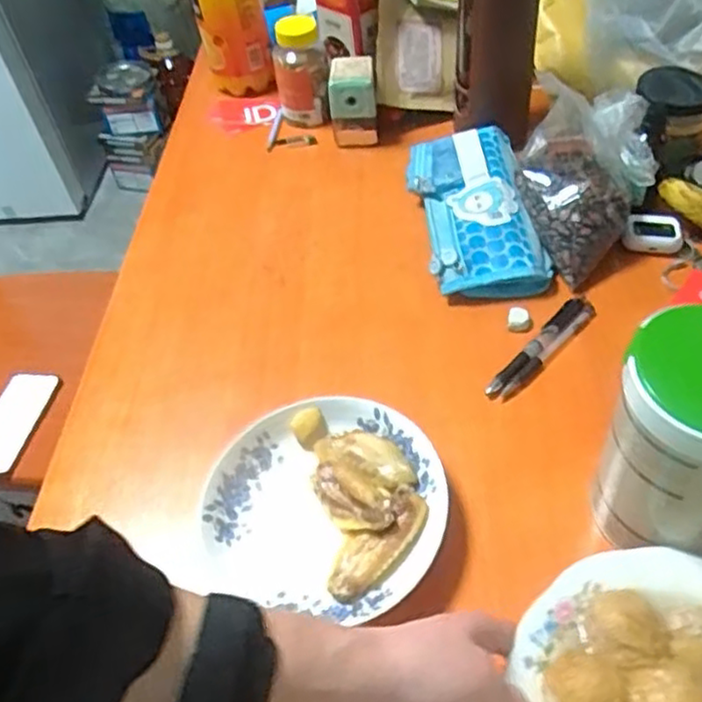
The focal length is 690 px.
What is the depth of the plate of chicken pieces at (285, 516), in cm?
50.5
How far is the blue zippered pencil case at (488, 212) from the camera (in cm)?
71.7
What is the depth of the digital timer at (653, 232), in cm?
69.9
